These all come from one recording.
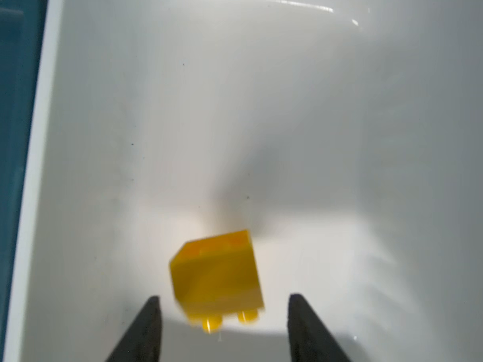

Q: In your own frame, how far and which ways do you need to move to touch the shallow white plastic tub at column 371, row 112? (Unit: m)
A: right 0.089, up 0.037, forward 0.088
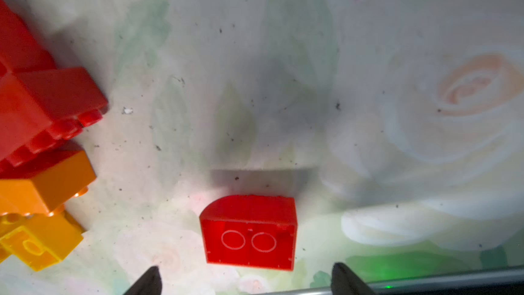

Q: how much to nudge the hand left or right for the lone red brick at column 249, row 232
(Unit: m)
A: right 0.004
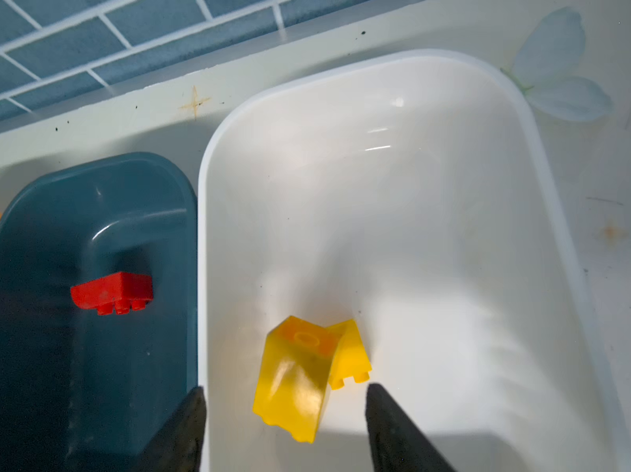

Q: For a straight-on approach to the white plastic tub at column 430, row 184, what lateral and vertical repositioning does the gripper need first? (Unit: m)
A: right 0.104, up 0.040
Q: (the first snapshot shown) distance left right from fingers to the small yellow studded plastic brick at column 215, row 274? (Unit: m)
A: left 0.001
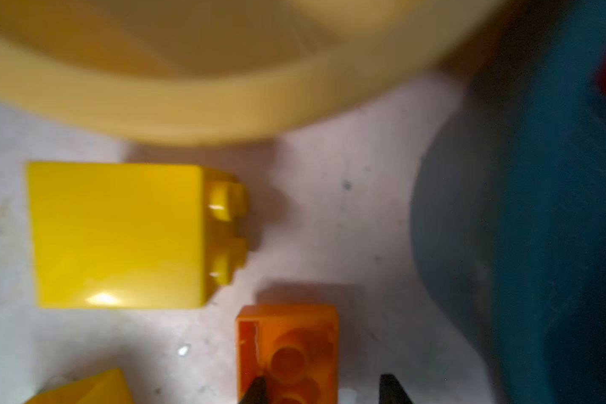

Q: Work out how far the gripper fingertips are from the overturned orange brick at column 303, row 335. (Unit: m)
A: 0.019
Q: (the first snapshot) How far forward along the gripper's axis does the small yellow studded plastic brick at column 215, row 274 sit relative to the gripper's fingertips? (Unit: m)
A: 0.016
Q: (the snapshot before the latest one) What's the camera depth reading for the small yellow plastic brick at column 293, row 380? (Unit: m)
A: 0.129
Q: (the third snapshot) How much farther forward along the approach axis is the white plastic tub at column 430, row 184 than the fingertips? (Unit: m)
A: 0.118
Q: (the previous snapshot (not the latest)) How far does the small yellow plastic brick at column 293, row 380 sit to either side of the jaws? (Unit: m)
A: right 0.006
